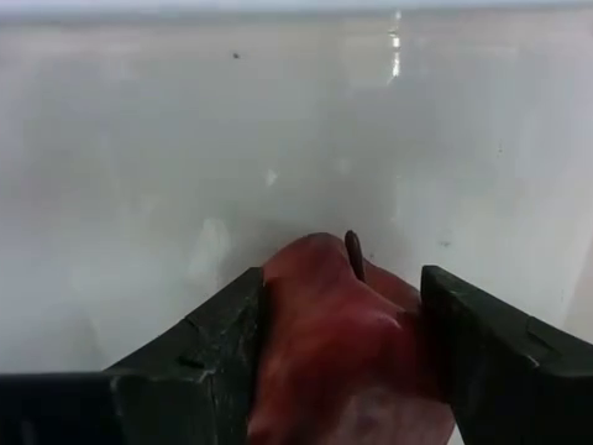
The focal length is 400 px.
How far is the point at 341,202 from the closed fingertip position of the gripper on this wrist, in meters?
0.03

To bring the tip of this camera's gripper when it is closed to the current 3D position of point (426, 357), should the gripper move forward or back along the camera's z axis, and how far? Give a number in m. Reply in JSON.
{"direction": "back", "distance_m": 0.023}

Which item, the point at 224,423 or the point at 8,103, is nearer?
the point at 224,423

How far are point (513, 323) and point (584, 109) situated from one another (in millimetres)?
84

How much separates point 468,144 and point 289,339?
3.19 inches

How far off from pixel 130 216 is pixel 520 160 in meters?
0.12

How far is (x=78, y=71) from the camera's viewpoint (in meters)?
0.11

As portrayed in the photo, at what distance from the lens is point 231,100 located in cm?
11.1

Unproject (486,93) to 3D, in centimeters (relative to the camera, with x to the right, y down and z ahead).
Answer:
(5.5, -3.7, 11.4)

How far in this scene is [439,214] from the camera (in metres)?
0.13

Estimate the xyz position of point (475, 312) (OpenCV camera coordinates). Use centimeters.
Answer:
(3.7, 1.8, 8.1)

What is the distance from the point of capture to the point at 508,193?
0.13 m

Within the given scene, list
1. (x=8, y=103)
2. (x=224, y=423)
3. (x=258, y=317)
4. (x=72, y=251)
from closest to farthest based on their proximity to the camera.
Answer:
(x=224, y=423) → (x=258, y=317) → (x=8, y=103) → (x=72, y=251)

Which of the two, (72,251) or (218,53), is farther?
(72,251)

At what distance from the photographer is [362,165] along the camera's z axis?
0.397 feet

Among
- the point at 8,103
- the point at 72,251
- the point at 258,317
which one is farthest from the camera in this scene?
the point at 72,251

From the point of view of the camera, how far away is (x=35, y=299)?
140 mm

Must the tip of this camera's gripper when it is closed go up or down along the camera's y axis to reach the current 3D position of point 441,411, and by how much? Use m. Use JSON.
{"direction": "down", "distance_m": 0.023}

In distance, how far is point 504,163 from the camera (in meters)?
0.12

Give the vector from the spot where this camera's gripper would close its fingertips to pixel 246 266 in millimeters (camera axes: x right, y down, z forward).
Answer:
(-32, -4, 27)

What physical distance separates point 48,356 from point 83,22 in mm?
117

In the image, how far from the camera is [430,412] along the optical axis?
0.282 ft

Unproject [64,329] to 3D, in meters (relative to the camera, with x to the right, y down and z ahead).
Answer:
(-0.082, 0.038, 0.146)

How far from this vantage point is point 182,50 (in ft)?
0.34

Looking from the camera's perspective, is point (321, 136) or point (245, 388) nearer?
point (245, 388)

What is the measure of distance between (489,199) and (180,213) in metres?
0.10

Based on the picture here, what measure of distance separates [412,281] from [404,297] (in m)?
0.04
